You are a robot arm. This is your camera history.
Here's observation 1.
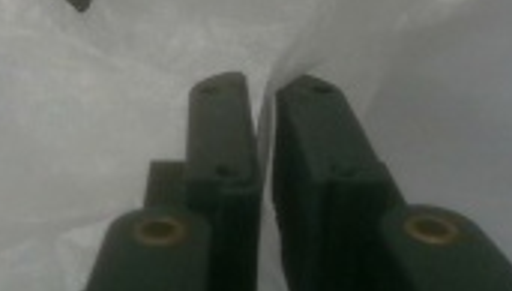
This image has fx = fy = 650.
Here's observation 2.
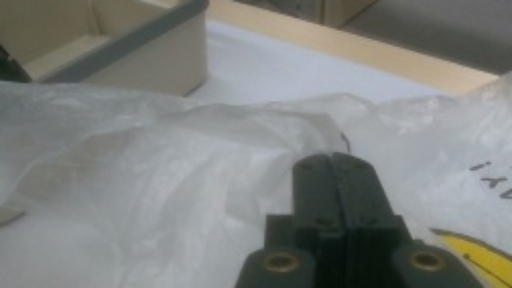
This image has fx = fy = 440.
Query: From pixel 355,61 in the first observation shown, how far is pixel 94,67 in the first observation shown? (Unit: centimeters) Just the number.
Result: 6.4
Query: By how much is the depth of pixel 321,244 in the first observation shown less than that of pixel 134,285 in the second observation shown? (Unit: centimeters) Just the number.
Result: 18.6
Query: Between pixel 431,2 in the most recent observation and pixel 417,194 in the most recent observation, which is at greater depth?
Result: pixel 431,2 in the most recent observation
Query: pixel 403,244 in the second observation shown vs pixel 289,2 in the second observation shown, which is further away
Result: pixel 289,2 in the second observation shown
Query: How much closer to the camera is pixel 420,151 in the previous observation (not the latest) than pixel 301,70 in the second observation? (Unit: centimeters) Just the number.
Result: 31.5
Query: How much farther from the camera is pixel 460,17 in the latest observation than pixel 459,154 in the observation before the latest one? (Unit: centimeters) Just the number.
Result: 199.2
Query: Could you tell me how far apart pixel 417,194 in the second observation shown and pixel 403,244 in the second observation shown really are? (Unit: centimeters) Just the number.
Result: 24.0
